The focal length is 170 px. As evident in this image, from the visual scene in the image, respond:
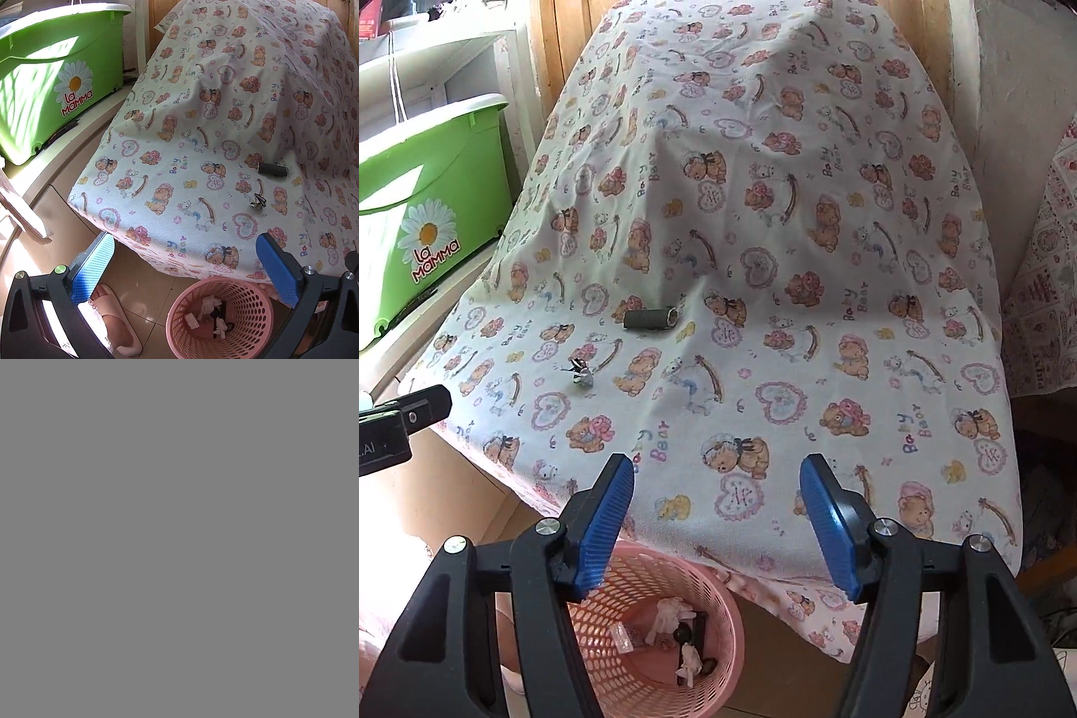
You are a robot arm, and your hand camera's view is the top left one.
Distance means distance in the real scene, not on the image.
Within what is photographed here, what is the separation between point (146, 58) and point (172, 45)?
15.9 cm

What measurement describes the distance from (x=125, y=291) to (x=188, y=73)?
64.9 centimetres

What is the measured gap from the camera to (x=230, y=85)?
0.243 meters

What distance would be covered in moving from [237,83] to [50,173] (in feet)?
1.202

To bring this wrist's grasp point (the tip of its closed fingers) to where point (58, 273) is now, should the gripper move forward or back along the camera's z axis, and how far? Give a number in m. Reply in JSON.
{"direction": "back", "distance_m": 0.071}

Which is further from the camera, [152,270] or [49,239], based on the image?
[152,270]

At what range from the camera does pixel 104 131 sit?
371mm

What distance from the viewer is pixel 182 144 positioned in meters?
0.277

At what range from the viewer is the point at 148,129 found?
283 mm

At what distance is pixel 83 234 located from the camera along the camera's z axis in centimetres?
37.9

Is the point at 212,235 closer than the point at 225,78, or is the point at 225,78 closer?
the point at 212,235

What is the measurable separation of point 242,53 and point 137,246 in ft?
1.201

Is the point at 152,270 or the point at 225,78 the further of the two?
the point at 152,270

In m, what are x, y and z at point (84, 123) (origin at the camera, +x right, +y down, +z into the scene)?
(-0.212, -0.126, 0.323)

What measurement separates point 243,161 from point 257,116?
0.080 metres

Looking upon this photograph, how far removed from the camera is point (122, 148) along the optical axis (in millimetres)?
274

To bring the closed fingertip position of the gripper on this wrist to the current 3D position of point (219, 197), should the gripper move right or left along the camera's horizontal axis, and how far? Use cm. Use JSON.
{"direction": "right", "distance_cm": 5.0}

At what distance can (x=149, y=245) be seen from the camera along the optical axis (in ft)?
0.620

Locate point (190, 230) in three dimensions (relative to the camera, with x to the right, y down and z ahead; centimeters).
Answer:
(1.2, 5.9, 18.8)

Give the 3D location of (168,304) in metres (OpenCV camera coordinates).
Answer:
(-0.037, 0.411, 0.452)

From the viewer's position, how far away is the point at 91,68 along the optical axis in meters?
0.300

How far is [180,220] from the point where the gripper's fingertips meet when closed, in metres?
0.069

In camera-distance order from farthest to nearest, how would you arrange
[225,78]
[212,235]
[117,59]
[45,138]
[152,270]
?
[152,270]
[117,59]
[45,138]
[225,78]
[212,235]

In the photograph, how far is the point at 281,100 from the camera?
0.211m

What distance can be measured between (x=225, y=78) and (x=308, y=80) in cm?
15.0

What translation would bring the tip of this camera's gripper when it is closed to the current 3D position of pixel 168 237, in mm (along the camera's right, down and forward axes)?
(-16, 27, 52)

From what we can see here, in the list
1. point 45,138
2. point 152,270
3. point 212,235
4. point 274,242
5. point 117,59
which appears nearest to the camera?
point 274,242
